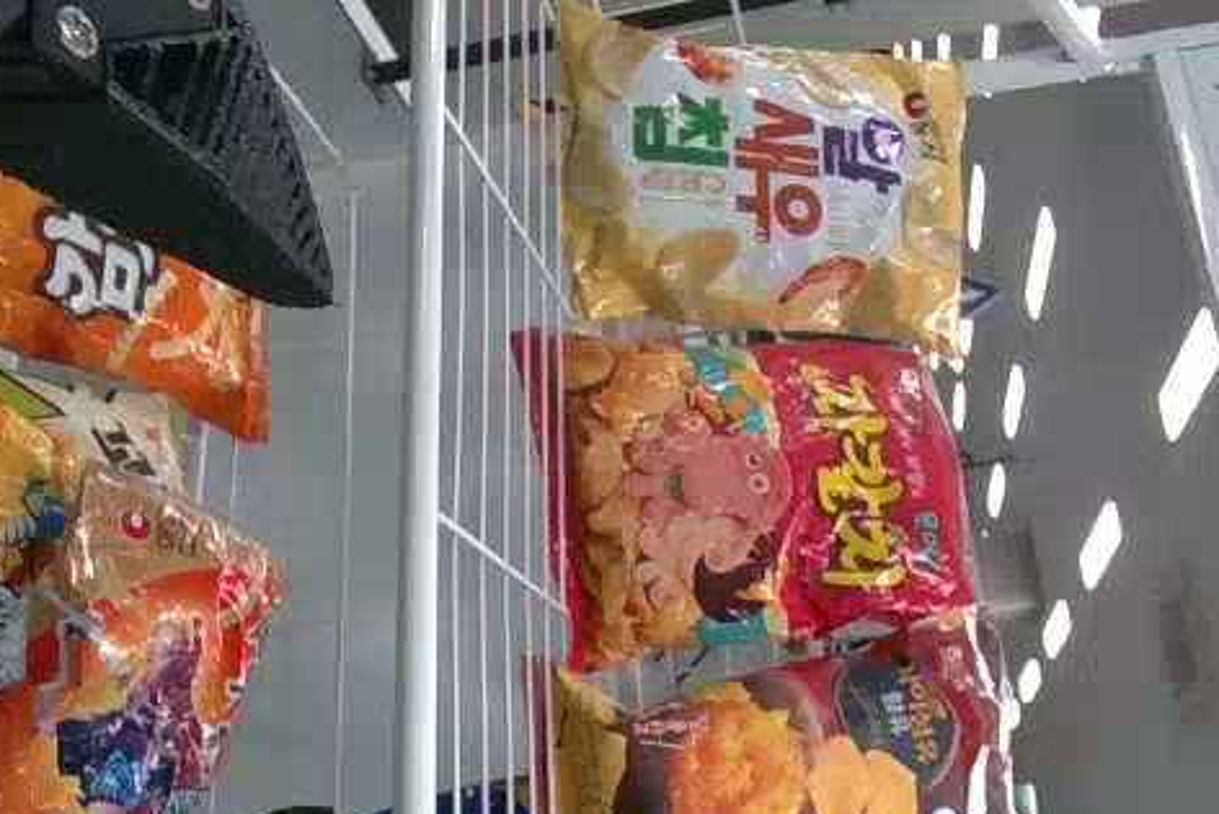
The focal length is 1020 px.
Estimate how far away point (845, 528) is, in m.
0.512
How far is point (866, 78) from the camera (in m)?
0.576
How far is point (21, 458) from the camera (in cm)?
43.2
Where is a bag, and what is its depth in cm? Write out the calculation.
Location: (752, 189)
Endpoints: (566, 159), (962, 202)
Apparent span = sqrt((962 - 566)^2 + (202 - 159)^2) = 398 px
Real span: about 22.5 cm
Depth = focal length * real span / apparent span = 1020 * 22.5 / 398 = 57.7 cm
